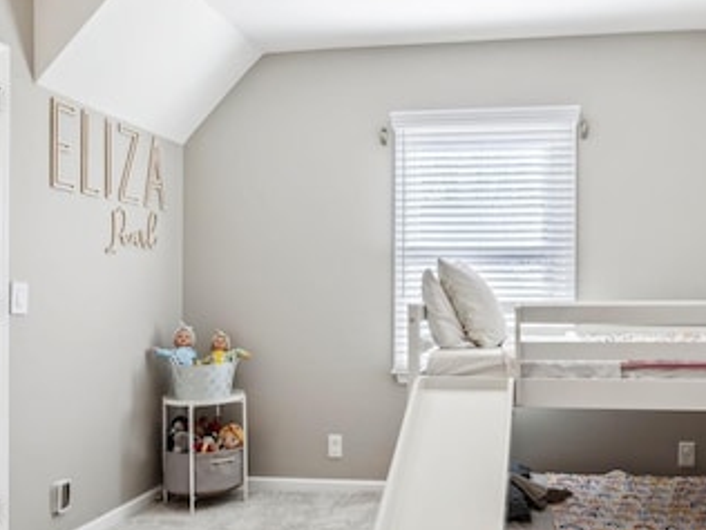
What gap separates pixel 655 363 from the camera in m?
2.60

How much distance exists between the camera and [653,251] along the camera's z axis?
3773mm

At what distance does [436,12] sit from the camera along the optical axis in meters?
3.67

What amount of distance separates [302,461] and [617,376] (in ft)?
7.02

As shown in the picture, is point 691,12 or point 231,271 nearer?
point 691,12

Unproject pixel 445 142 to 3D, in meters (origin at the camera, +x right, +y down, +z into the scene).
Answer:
(0.52, -0.68, 4.08)

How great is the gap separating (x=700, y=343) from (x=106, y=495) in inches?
110

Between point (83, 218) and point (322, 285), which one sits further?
point (322, 285)

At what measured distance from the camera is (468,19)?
12.3 ft

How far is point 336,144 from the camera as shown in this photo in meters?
4.24

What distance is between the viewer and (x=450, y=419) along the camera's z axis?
266 cm

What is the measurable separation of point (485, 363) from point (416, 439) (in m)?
0.42

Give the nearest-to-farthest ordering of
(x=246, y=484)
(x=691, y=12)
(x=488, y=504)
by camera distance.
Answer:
1. (x=488, y=504)
2. (x=691, y=12)
3. (x=246, y=484)

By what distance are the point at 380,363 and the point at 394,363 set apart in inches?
3.1

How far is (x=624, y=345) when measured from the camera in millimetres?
2621

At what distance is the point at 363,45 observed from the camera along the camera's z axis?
4186 mm

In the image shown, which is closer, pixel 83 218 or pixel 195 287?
pixel 83 218

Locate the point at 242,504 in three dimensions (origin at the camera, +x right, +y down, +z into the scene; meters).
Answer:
(-0.57, 1.27, 3.97)

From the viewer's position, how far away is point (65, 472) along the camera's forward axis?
3.40 metres

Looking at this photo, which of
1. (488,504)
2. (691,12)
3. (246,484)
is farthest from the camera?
(246,484)

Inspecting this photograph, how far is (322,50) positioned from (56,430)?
95.0 inches

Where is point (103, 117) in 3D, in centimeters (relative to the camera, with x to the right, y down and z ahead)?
(-116, -70, 370)

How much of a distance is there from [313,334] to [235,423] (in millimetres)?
649
